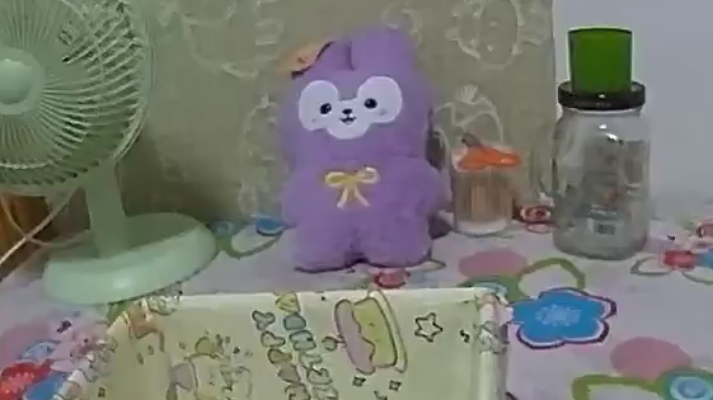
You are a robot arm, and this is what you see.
Starting your eye at the green desk fan at (31, 45) in the image and moving it to the purple plush at (364, 193), does your gaze move left or right?
A: left
B: right
B
A speaker who always confuses left and right asks for 'the right one' of the green desk fan at (31, 45) and the purple plush at (364, 193) in this picture. Which do they actually want, the green desk fan at (31, 45) or the purple plush at (364, 193)?
A: the green desk fan
B: the purple plush
A
